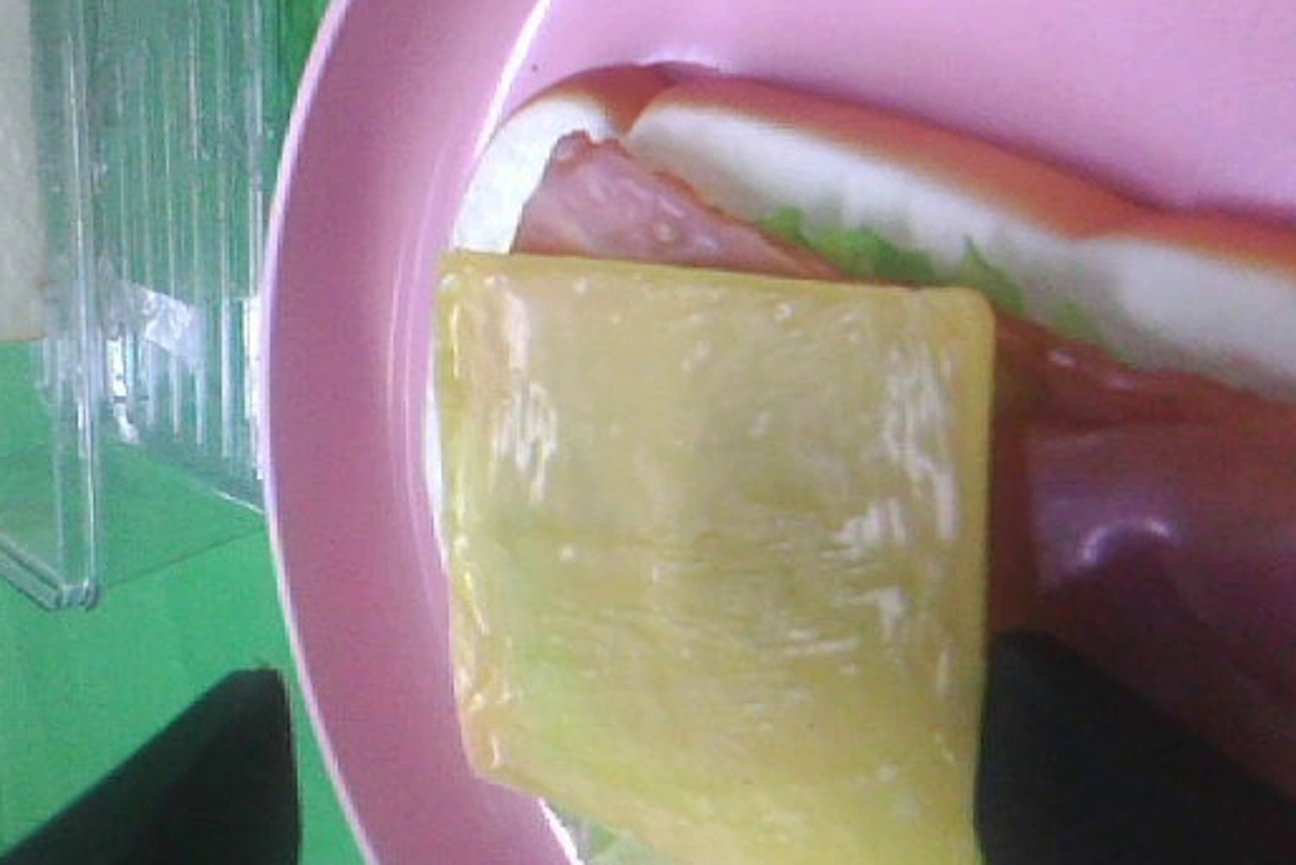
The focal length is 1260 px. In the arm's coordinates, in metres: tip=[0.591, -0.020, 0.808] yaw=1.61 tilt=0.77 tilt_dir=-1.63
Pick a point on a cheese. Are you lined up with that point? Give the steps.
Cheese: pixel (714, 588)
Spot straight below the gripper: (768, 650)
Offset right in the image ≈ -0.008 m
Offset up in the image ≈ 0.004 m
Image right, in the arm's axes = (cos(yaw), sin(yaw)) = (cos(1.61), sin(1.61)) = (-0.039, 0.999)
Image up, in the arm's axes = (-sin(yaw), cos(yaw)) = (-0.999, -0.039)
Move = offset right × image right + offset up × image up = -0.008 × (-0.039, 0.999) + 0.004 × (-0.999, -0.039) = (-0.004, -0.008) m
Target = tip + move = (0.591, -0.020) + (-0.004, -0.008) = (0.587, -0.028) m
Length of the move = √((-0.004)² + (-0.008)²) = 0.009 m
Lined up (within 0.02 m)? 0.009 < 0.02, so yes
